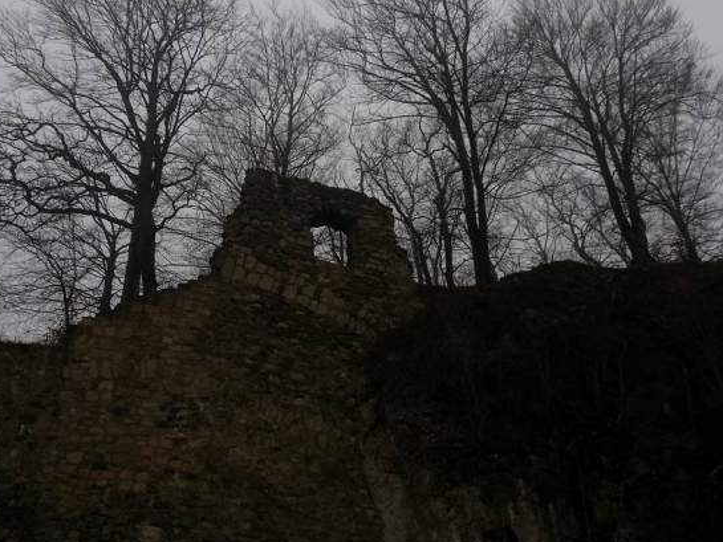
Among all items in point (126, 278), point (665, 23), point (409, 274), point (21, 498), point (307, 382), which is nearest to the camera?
point (21, 498)

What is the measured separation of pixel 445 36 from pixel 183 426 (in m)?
10.5

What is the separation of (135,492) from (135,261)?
21.1ft

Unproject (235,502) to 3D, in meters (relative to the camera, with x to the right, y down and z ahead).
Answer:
(-1.31, 2.41, 6.75)

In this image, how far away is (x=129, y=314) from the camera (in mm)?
7441

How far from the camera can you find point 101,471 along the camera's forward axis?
649 centimetres

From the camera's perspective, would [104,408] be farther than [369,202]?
No

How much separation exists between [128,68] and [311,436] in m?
9.59

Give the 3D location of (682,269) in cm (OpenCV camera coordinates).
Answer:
(474, -2, 988)

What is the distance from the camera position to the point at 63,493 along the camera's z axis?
6.26 m

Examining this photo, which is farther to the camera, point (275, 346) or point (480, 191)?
point (480, 191)

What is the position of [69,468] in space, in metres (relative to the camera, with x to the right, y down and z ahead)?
(-2.90, 1.97, 6.40)

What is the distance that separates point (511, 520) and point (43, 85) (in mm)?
11998

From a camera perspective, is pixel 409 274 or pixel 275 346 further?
pixel 409 274

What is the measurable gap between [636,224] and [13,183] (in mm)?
11861

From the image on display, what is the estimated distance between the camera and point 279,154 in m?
16.1

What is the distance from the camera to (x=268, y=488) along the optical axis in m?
6.98

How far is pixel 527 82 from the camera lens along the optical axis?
1436 centimetres

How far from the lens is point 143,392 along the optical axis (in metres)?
7.08

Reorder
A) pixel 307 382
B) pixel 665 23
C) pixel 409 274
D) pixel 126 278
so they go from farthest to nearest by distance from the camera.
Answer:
pixel 665 23 > pixel 126 278 > pixel 409 274 > pixel 307 382

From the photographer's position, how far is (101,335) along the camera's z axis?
7.22 meters

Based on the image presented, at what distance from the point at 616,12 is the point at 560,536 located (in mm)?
12659

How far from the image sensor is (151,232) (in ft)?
41.8
